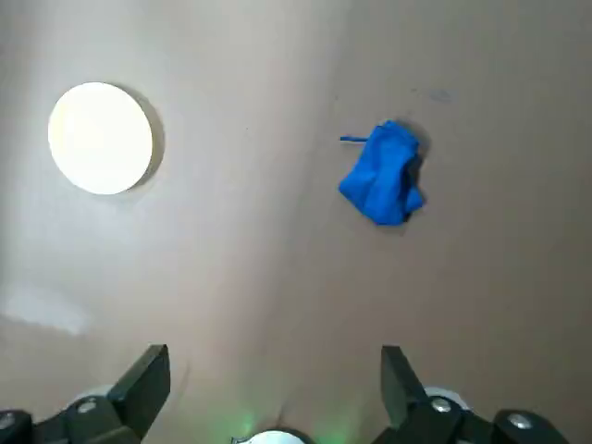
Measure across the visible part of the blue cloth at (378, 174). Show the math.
Physical span ≈ 15.4 cm
Endpoints: (375, 127), (383, 223)
Span in pixels = √((383 − 375)² + (223 − 127)²) = 96 px
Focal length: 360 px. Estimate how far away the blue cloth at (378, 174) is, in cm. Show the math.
Depth = focal length × physical span ÷ span in pixels = 360 × 15.4 ÷ 96 = 57.8 cm
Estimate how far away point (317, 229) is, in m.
0.623
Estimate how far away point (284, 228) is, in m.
0.627
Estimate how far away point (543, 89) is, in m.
0.549
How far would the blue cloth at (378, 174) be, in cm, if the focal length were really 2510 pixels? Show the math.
Depth = focal length × physical span ÷ span in pixels = 2510 × 15.4 ÷ 96 = 402.6 cm
